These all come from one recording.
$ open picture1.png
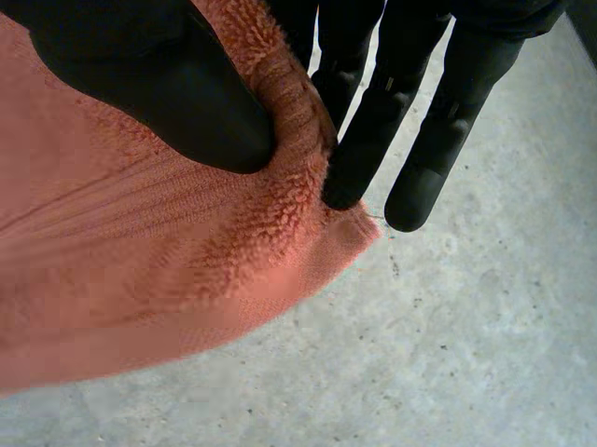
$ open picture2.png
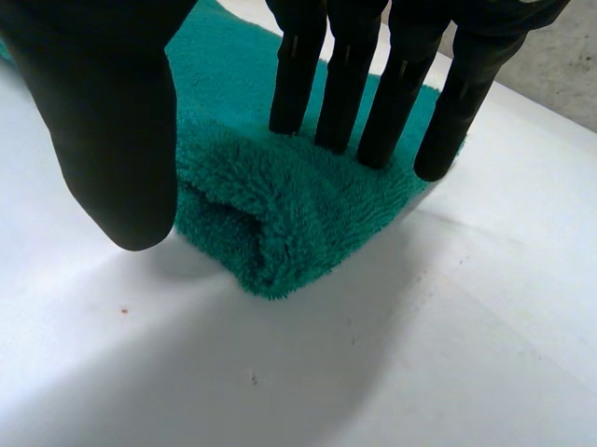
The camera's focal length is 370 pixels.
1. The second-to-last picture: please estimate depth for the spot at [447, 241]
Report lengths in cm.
About 69.8cm.
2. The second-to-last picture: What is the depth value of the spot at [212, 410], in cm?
About 50.9cm.
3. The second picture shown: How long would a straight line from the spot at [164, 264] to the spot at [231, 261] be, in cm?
About 2.2cm.
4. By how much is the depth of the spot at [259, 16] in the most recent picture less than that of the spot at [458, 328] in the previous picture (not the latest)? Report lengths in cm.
27.5cm.
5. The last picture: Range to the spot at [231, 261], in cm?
About 12.8cm.
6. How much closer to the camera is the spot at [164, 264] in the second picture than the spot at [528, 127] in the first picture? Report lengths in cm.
70.2cm.
